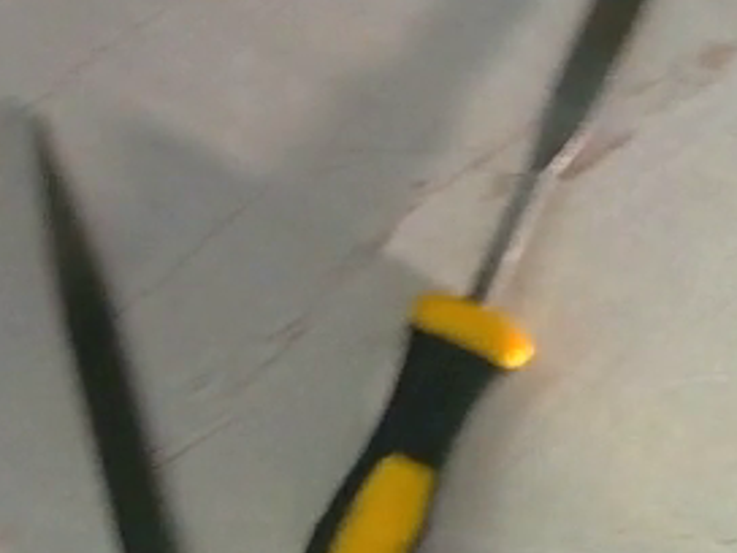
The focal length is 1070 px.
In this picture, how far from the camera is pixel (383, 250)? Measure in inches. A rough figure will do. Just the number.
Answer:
6
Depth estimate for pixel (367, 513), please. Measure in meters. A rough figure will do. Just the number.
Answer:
0.14
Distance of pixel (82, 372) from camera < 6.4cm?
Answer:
no
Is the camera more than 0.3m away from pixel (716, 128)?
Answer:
no
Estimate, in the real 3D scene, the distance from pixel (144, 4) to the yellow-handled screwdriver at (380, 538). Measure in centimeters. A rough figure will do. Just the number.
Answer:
8
